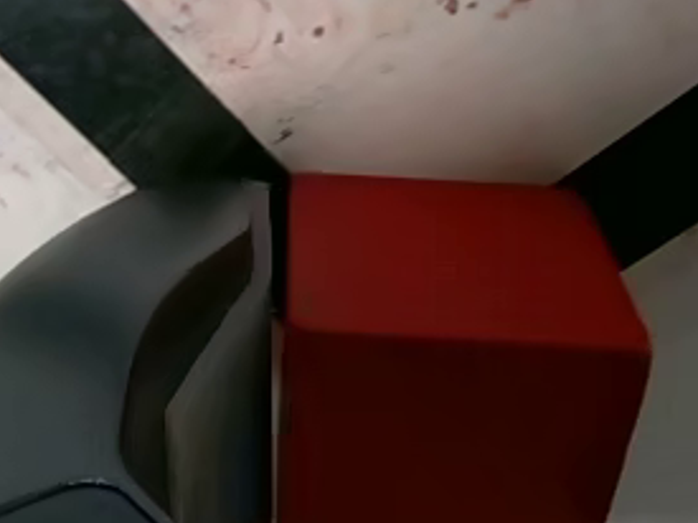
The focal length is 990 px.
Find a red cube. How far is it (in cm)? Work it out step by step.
Pixel: (450, 374)
Edges: (280, 374), (643, 394)
Size in pixels = sqrt((643 - 280)^2 + (394 - 374)^2) = 364 px
Physical size ≈ 4.0 cm
Depth = focal length * physical size / size in pixels = 990 * 4.0 / 364 = 10.9 cm
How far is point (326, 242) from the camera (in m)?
0.125
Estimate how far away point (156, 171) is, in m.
0.142
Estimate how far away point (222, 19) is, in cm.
12.9
